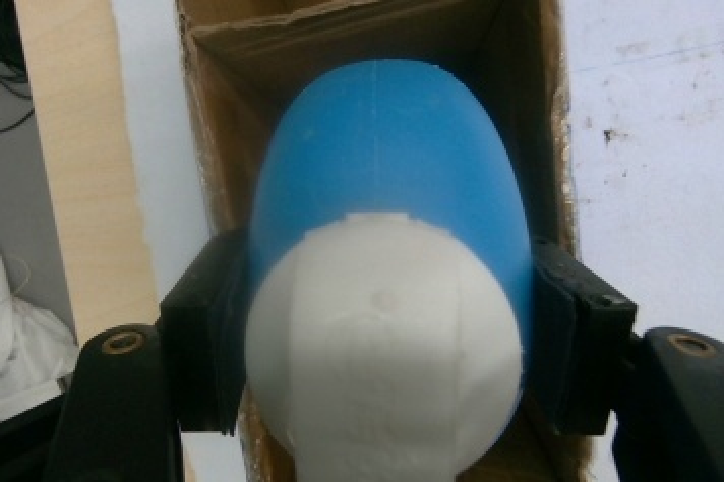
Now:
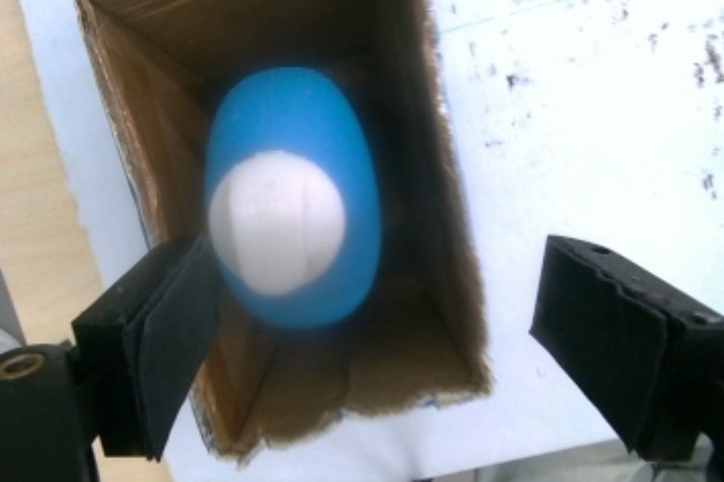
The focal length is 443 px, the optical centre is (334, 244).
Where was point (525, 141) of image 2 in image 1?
[618, 201]
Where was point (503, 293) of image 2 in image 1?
hidden
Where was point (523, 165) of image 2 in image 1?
[613, 228]
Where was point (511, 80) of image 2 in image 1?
[608, 135]
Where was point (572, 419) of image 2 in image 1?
out of view
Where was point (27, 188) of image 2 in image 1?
[99, 199]
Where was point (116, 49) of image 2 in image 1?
[212, 90]
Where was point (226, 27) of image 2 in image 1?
[321, 68]
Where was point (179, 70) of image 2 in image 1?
[266, 107]
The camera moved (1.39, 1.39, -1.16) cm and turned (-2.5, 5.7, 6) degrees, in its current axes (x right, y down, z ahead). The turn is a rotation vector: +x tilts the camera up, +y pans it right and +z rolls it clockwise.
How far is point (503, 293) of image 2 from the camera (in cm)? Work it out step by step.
In image 1: hidden, so can't triangulate
Estimated depth: about 29.9 cm
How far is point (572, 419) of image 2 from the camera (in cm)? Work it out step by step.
In image 1: out of view, so can't triangulate
Estimated depth: about 30.8 cm
